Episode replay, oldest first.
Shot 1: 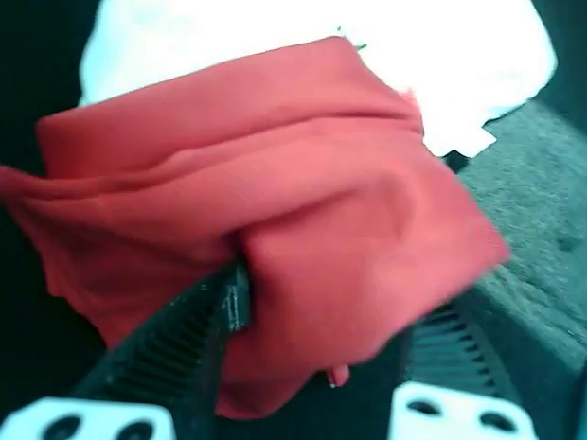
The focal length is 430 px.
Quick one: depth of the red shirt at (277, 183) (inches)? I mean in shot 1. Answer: The red shirt at (277, 183) lies at roughly 5.0 in from the camera.
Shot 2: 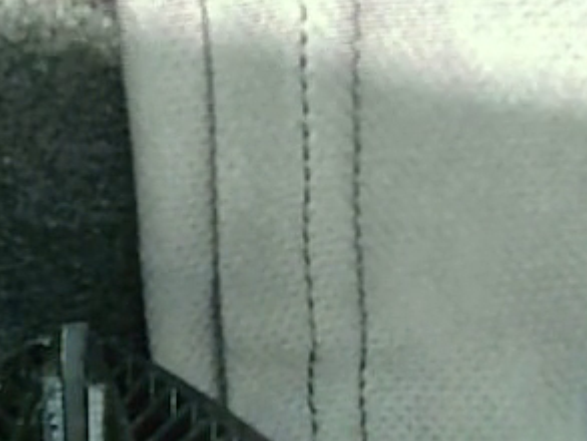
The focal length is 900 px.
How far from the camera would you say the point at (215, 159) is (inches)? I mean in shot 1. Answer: The distance from the camera to the point at (215, 159) comes out to 5.3 in.
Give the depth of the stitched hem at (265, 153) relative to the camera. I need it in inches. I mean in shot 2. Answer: From the lens, the stitched hem at (265, 153) is about 4.9 in away.
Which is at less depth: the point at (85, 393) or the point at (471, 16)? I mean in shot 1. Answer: From the camera's viewpoint, the closer of the point at (85, 393) and the point at (471, 16) is the point at (85, 393).
